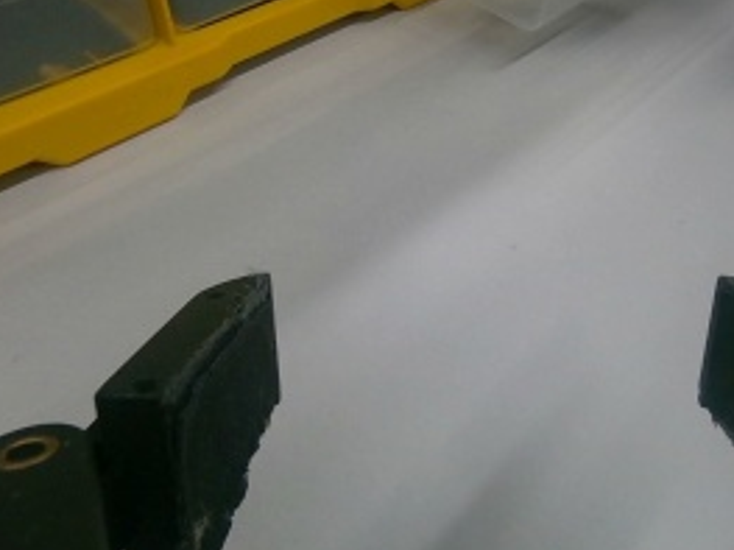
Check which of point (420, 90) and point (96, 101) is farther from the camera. Point (420, 90).
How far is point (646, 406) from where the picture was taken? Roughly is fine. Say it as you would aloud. Eighteen centimetres.
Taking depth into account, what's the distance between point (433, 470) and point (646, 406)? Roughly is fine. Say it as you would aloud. Seven centimetres.
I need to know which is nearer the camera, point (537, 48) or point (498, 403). Point (498, 403).
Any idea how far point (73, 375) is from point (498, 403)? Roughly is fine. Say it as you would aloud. Thirteen centimetres.
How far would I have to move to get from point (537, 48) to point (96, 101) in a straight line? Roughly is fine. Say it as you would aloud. Twenty-one centimetres.
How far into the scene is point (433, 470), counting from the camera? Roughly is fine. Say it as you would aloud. Seventeen centimetres.
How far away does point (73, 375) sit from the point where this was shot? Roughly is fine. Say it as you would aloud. Nineteen centimetres.
